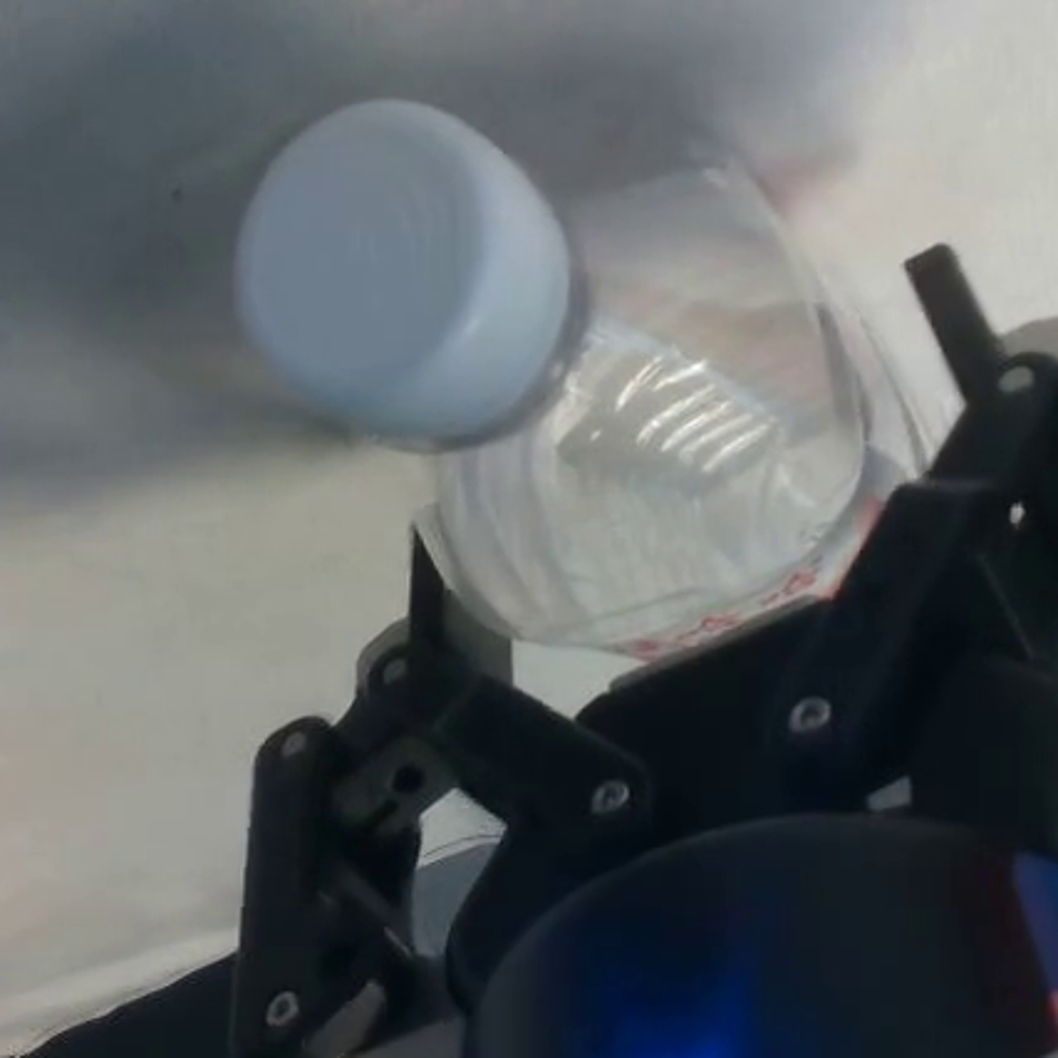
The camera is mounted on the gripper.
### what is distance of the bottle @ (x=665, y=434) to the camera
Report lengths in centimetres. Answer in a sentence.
The bottle @ (x=665, y=434) has a depth from the camera of 19.5 cm.

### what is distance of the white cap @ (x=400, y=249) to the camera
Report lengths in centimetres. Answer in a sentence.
The white cap @ (x=400, y=249) has a depth from the camera of 14.5 cm.

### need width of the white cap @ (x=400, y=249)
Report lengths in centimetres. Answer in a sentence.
Side to side, the width of the white cap @ (x=400, y=249) is about 3.4 cm.

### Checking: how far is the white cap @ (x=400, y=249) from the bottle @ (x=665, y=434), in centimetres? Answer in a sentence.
The white cap @ (x=400, y=249) and the bottle @ (x=665, y=434) are 6.0 cm apart.

